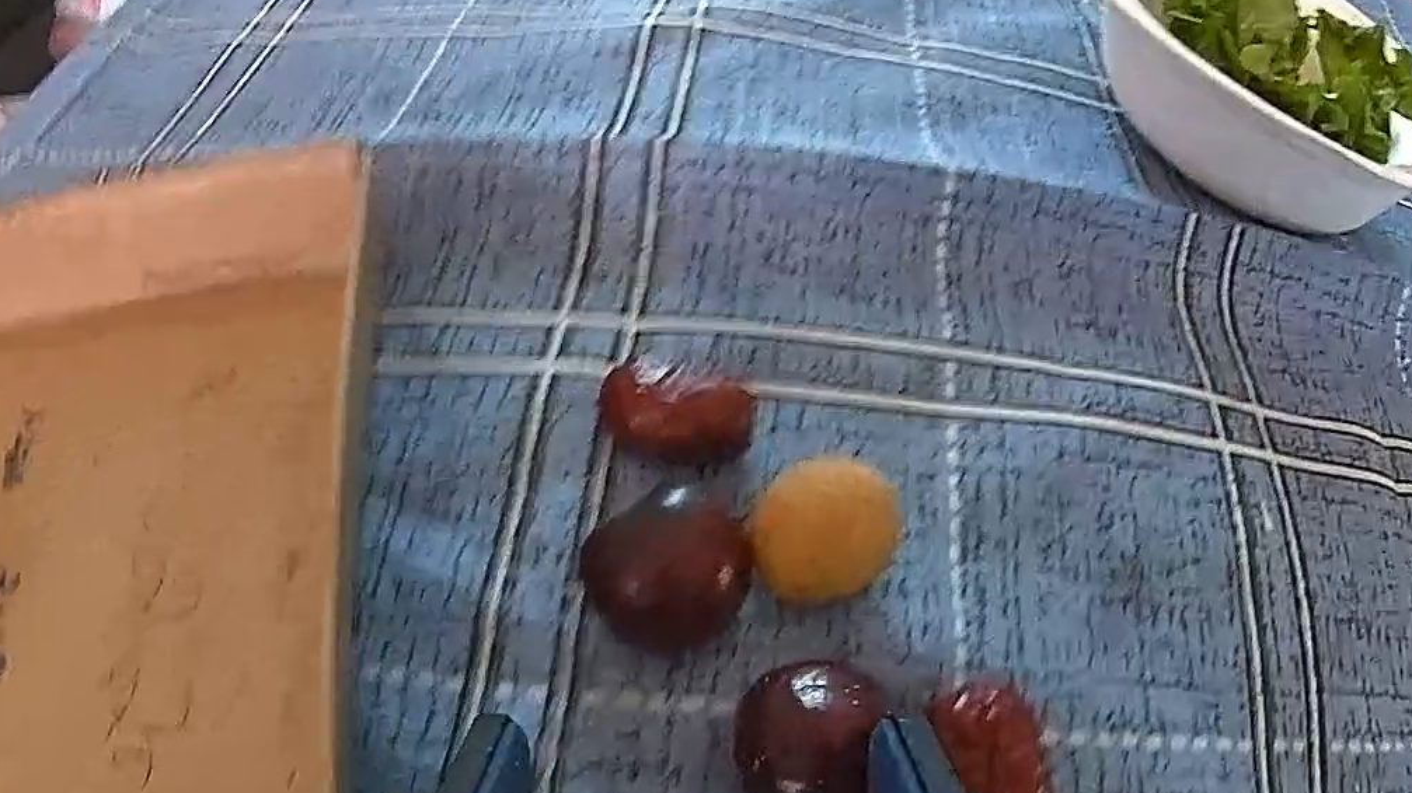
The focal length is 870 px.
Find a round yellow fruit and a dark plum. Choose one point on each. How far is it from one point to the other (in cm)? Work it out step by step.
Round yellow fruit: pixel (825, 528), depth ≈ 14.5 cm
Dark plum: pixel (811, 746), depth ≈ 12.9 cm
Difference across the image ≈ 3.4 cm
Depth difference = 14.5 − 12.9 = 1.6 cm
Straight-line distance = √(difference across the image² + depth difference²) = √(3.4² + 1.6²) = 3.8 cm
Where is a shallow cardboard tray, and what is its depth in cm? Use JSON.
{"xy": [79, 503], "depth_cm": 15.9}
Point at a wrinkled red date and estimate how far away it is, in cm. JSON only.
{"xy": [997, 755], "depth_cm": 12.9}
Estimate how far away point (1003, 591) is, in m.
0.16
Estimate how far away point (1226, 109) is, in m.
0.18
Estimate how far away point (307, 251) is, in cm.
18.5
